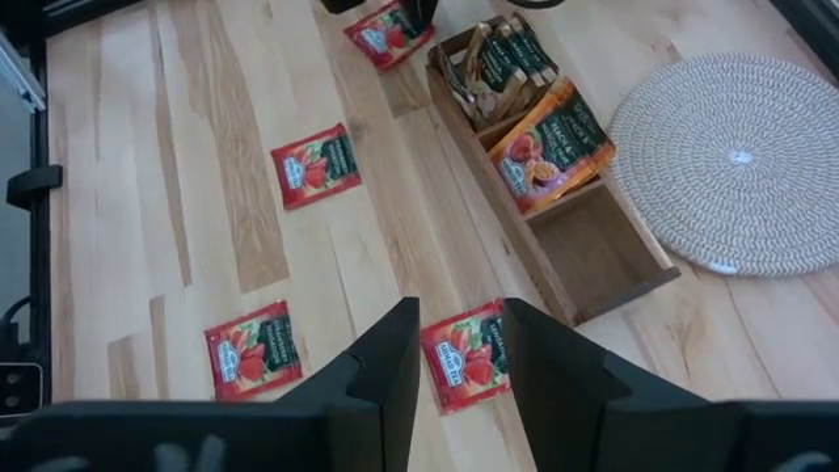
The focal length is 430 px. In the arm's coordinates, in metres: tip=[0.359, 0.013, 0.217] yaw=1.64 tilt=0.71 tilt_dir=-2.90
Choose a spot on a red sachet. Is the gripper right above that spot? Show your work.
Red sachet: pixel (462, 354)
Spot straight below the gripper: (478, 362)
Offset right in the image ≈ -0.012 m
Offset up in the image ≈ 0.006 m
Image right, in the arm's axes = (cos(yaw), sin(yaw)) = (cos(1.64), sin(1.64)) = (-0.069, 0.998)
Image up, in the arm's axes = (-sin(yaw), cos(yaw)) = (-0.998, -0.069)
Move = offset right * image right + offset up * image up = -0.012 * (-0.069, 0.998) + 0.006 * (-0.998, -0.069) = (-0.005, -0.012) m
Target = tip + move = (0.359, 0.013) + (-0.005, -0.012) = (0.354, 0.001) m
Distance to move = sqrt((-0.005)^2 + (-0.012)^2) = 0.013 m
Lined up (within 0.02 m)? 0.013 < 0.02, so yes
